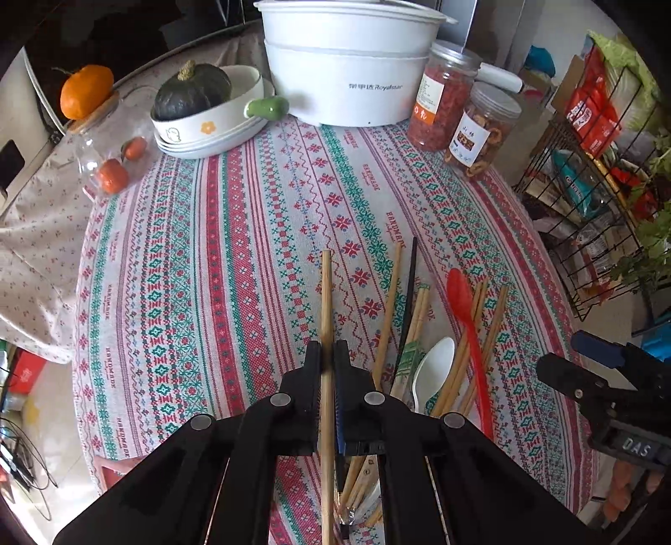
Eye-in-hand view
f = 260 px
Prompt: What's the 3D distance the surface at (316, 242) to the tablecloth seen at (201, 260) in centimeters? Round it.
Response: 11 centimeters

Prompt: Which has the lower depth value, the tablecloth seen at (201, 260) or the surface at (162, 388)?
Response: the surface at (162, 388)

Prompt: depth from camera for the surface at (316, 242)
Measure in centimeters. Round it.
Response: 24 centimeters

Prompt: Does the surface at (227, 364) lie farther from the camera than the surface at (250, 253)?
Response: no

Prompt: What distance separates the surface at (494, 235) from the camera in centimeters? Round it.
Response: 24 centimeters

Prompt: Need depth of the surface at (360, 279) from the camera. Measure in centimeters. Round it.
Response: 22 centimeters

